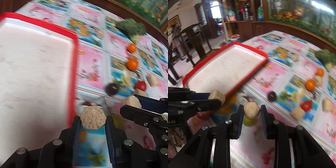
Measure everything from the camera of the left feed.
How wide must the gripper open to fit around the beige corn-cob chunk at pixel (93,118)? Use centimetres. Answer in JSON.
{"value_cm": 2.4}
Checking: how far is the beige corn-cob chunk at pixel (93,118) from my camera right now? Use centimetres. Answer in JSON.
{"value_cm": 10.9}
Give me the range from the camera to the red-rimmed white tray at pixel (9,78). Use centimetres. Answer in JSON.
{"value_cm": 16.0}
